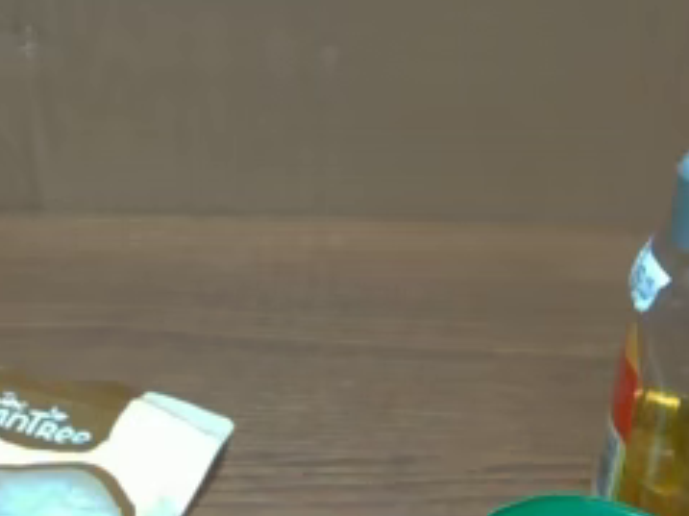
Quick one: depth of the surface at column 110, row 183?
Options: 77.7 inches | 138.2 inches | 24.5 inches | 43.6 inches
24.5 inches

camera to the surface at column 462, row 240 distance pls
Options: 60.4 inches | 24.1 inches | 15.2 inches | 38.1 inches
24.1 inches

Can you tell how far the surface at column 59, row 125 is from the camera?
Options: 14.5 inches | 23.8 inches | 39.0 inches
23.8 inches

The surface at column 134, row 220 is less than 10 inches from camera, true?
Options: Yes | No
No

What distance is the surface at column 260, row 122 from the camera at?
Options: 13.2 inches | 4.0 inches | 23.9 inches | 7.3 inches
23.9 inches

